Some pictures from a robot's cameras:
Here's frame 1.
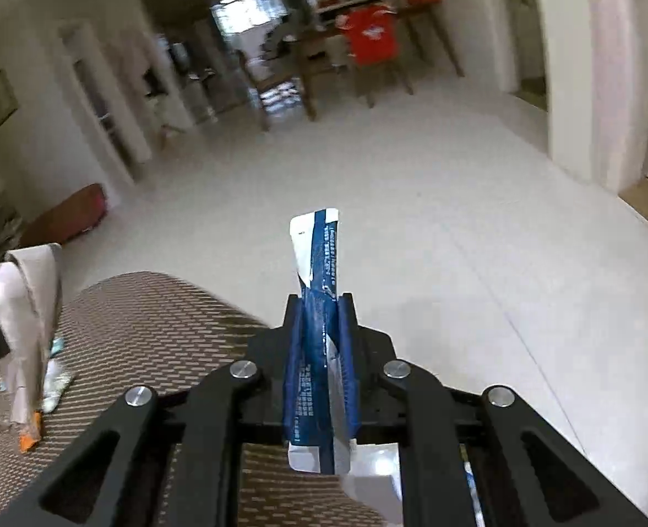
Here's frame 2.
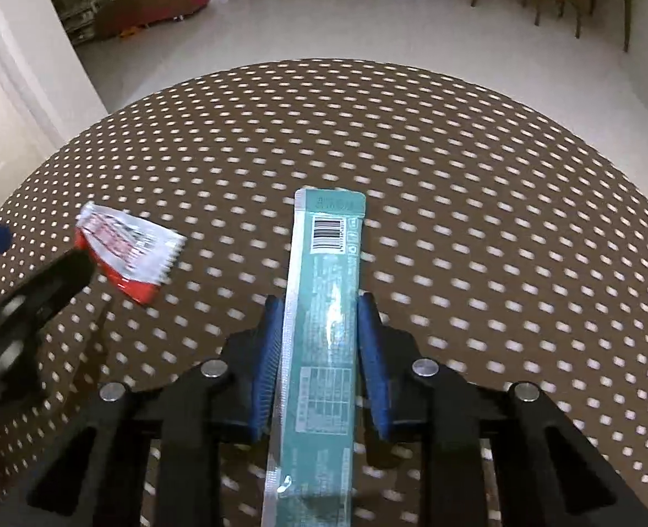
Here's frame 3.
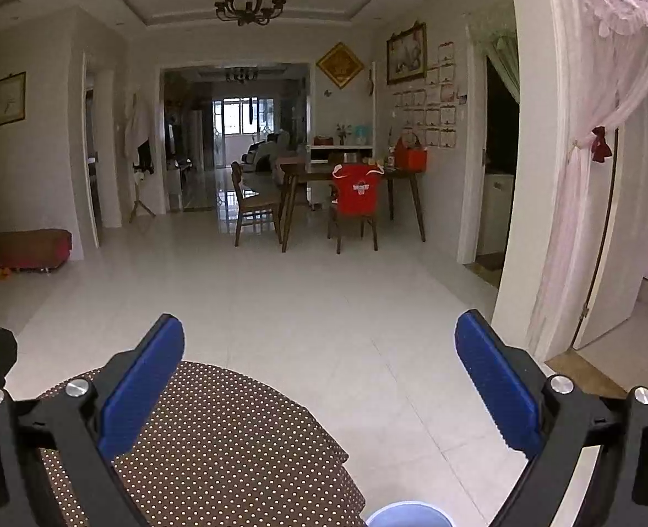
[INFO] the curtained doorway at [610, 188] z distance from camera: 1.24m
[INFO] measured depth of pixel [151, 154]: 4.10m
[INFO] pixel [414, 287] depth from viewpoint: 2.52m
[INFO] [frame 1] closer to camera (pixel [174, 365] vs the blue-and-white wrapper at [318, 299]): the blue-and-white wrapper at [318, 299]
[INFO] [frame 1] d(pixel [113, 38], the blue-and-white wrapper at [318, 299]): 4.99m
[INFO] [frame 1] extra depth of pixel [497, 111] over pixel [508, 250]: 0.77m
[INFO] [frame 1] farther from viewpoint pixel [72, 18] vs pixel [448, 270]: pixel [72, 18]
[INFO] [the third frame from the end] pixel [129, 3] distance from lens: 2.87m
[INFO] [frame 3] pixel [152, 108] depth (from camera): 3.88m
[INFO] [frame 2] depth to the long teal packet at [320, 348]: 0.11m
